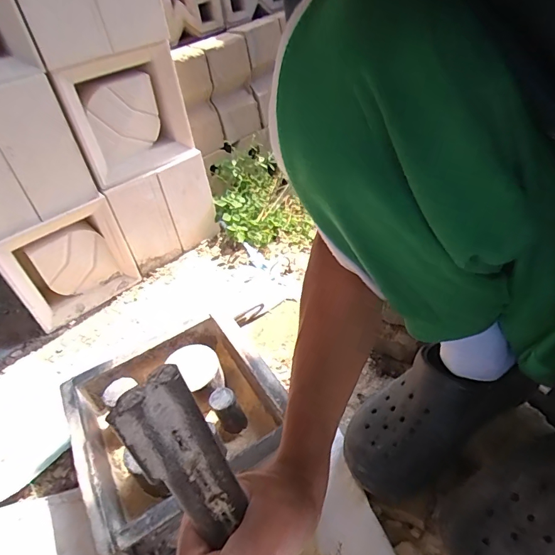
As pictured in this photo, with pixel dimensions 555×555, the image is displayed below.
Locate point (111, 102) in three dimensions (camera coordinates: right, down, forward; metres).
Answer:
(-0.294, -0.310, 0.716)

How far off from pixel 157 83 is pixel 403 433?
2.299ft

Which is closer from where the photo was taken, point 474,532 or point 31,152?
point 474,532

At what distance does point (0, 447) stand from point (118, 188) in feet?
1.49

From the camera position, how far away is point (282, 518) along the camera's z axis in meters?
0.22

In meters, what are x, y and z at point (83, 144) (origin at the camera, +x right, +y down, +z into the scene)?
(-0.336, -0.231, 0.700)

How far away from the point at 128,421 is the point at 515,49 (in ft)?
0.75

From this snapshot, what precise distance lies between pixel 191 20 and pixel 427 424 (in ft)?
2.95

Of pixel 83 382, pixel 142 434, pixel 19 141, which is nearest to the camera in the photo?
pixel 142 434

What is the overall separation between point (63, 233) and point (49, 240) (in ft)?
0.08

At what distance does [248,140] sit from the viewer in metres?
0.95

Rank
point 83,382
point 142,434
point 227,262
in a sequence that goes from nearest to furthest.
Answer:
point 142,434 → point 83,382 → point 227,262

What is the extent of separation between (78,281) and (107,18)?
0.45 m

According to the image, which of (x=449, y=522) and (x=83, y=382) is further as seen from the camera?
(x=83, y=382)

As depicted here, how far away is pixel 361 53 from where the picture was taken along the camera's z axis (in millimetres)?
171

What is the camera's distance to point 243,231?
872mm

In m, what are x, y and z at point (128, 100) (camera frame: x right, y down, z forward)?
(-0.271, -0.322, 0.733)

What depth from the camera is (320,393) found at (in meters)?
0.32

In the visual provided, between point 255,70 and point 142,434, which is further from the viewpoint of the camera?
point 255,70

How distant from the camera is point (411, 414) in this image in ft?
1.53

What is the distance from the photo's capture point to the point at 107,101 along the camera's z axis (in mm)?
709

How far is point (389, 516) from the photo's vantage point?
0.47m

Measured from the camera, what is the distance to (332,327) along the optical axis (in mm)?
347
